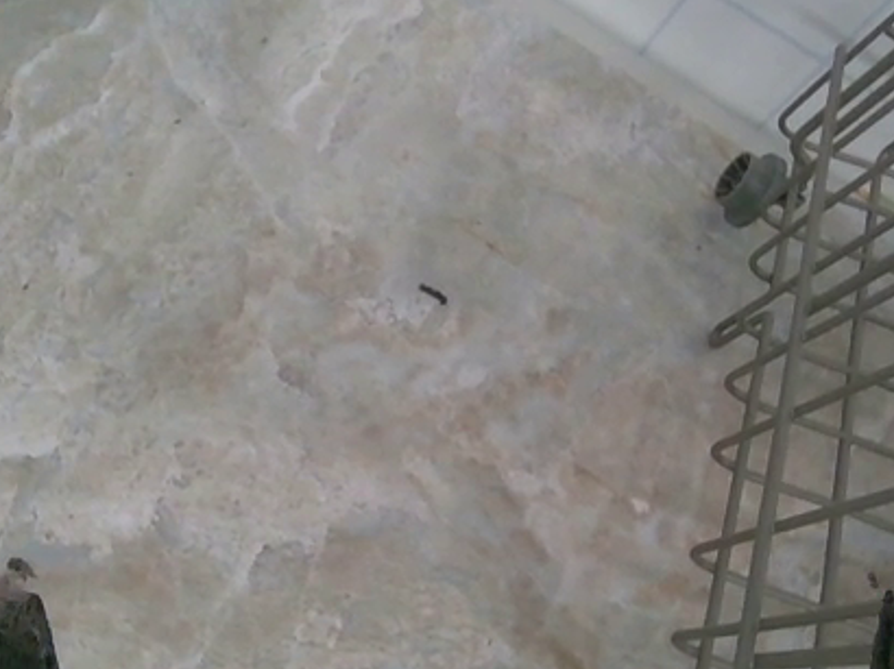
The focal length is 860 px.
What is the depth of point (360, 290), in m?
0.320
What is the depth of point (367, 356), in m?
0.311
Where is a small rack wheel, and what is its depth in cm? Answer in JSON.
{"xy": [751, 181], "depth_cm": 37.4}
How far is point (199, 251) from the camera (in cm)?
30.2
